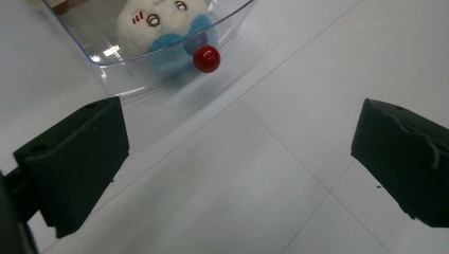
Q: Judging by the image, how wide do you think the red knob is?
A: Approximately 0.6 inches
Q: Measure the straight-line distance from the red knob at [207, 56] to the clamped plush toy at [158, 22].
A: Approximately 1.4 inches
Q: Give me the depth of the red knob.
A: Approximately 5.6 inches
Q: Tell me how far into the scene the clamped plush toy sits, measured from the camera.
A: Approximately 5.5 inches
